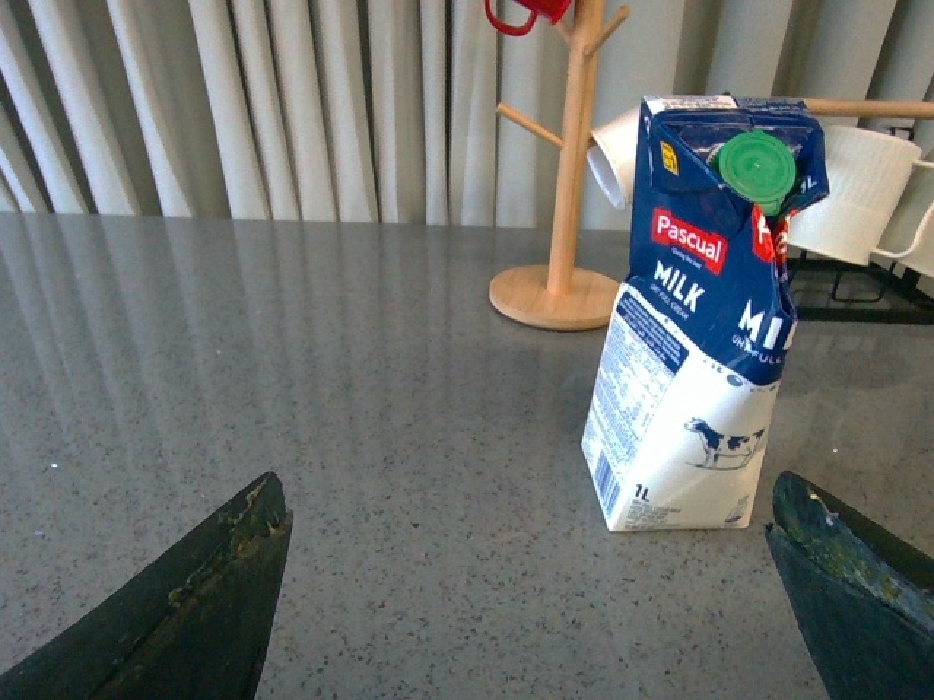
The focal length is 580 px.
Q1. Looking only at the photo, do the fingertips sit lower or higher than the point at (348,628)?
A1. higher

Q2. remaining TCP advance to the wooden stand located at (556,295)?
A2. about 41.2 cm

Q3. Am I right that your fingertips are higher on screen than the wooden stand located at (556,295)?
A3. no

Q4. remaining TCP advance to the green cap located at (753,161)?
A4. about 15.4 cm

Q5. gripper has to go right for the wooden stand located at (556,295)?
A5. yes

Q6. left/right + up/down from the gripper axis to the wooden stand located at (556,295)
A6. right by 7.3 cm; down by 14.6 cm

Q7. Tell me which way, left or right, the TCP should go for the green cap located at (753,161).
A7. right

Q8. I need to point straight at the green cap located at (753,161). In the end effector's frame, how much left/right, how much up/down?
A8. right by 10.2 cm; up by 2.4 cm

